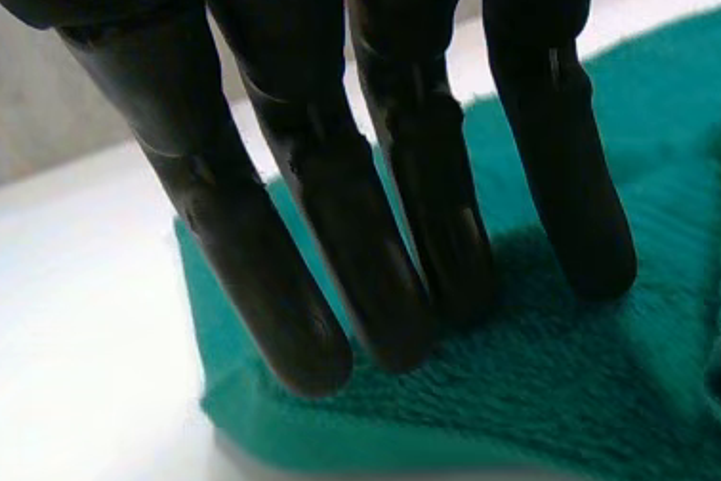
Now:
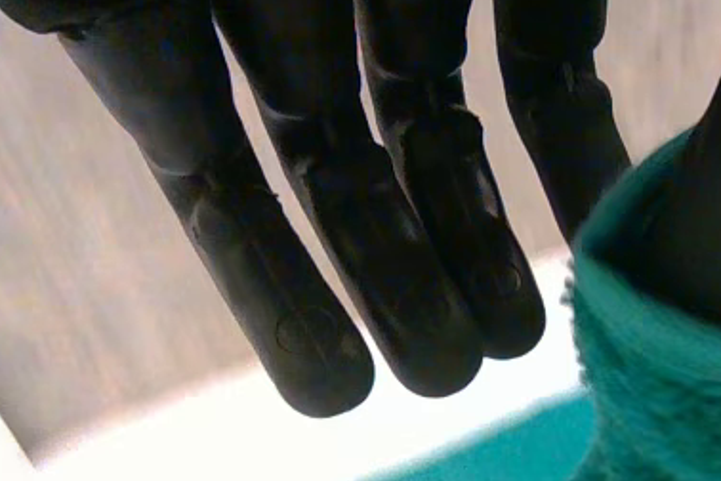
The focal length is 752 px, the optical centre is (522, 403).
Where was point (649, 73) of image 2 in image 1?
out of view
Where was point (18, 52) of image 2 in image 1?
out of view
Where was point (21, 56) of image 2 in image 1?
out of view
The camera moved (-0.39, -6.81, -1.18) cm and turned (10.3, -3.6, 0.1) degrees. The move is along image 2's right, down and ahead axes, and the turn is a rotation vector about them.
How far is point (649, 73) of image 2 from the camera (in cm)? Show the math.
In image 1: out of view, so can't triangulate
Depth: about 70.7 cm
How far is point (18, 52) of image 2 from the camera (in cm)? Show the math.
In image 1: out of view, so can't triangulate
Depth: about 57.6 cm
